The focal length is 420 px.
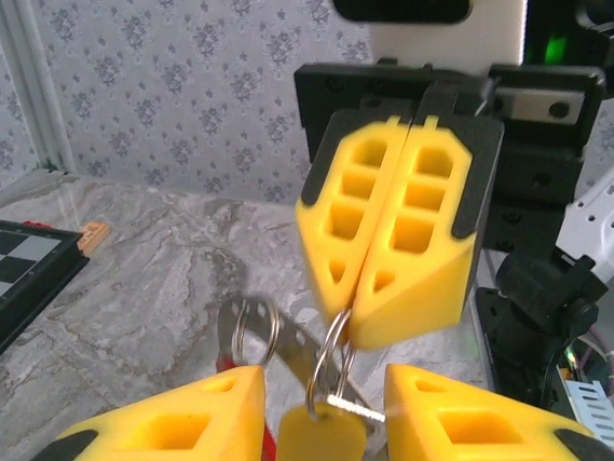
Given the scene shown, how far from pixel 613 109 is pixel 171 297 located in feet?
2.15

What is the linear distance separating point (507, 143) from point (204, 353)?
0.39 m

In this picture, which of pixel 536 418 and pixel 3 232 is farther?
pixel 3 232

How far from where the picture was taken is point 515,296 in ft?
1.32

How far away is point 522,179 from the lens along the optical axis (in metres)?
0.15

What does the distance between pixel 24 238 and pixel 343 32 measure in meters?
0.51

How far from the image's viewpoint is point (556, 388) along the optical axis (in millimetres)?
430

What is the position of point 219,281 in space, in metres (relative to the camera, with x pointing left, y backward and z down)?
(0.111, -0.544, 0.065)

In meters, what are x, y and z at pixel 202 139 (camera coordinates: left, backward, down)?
(0.184, -0.750, -0.160)

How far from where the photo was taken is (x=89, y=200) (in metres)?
0.68

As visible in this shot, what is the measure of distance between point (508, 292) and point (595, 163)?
0.36m

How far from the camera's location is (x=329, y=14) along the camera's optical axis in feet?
1.99

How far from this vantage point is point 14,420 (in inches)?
14.89

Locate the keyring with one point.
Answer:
(331, 362)

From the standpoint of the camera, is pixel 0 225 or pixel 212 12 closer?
pixel 0 225

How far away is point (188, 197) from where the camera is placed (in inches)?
27.65

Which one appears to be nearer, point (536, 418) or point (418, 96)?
point (536, 418)

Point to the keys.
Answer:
(312,446)

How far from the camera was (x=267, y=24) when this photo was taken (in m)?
0.63
